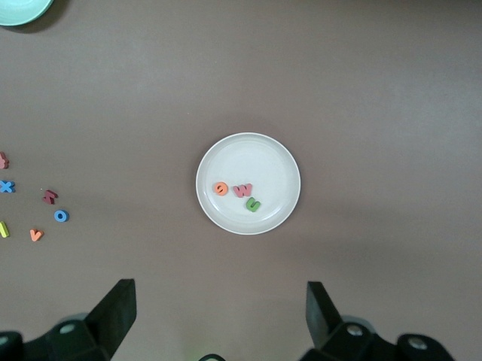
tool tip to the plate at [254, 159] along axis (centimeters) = 40.7
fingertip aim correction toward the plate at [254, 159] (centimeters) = right 3.8, up 5.5
